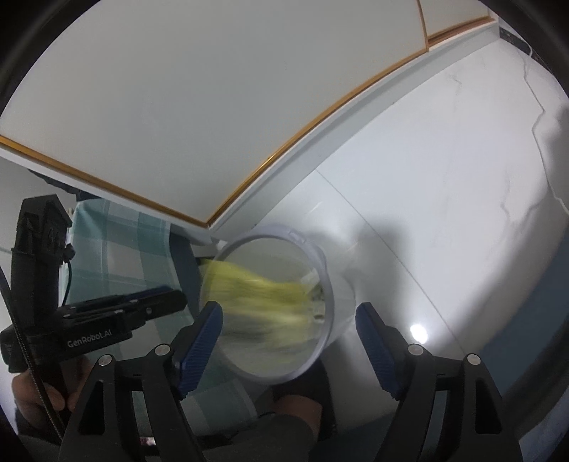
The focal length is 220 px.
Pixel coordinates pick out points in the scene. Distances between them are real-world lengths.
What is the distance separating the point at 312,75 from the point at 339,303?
1.252 feet

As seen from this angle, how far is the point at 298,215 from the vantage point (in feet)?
1.724

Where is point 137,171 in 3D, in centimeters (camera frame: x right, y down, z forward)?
(-25.5, -12.6, 28.7)

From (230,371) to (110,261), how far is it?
0.272 m

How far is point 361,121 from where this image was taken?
1.507 feet

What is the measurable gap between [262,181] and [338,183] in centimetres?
17.7

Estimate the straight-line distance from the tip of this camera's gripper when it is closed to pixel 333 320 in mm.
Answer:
105

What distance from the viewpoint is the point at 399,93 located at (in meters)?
0.421

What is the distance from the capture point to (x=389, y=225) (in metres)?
0.420

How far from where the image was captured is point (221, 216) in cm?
47.8

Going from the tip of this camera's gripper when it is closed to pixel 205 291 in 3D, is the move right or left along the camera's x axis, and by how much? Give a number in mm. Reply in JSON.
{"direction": "left", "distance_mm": 124}

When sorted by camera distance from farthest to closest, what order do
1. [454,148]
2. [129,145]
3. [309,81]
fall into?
[454,148], [309,81], [129,145]

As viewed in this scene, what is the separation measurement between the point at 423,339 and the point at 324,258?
0.953 feet

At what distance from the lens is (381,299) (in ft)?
1.314

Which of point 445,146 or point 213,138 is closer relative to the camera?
point 213,138

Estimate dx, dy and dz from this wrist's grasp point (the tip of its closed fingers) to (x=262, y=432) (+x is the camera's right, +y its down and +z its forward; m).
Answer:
(-0.039, 0.225, 0.094)

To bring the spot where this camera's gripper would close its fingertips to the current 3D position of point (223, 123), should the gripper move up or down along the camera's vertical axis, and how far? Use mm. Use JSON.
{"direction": "up", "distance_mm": 243}

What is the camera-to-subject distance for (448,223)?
35.5cm

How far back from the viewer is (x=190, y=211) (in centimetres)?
42.7

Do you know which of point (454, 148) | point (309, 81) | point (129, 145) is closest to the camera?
point (129, 145)

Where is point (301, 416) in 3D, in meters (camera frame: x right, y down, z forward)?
(0.020, 0.286, 0.286)

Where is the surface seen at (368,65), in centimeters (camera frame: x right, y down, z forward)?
(16.7, -38.1, 32.1)

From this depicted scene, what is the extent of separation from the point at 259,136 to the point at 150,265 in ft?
1.059

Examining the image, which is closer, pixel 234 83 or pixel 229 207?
pixel 234 83

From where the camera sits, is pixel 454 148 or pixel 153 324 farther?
pixel 454 148

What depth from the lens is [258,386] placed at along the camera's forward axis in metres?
0.318

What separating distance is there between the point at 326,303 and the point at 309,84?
37.1 cm
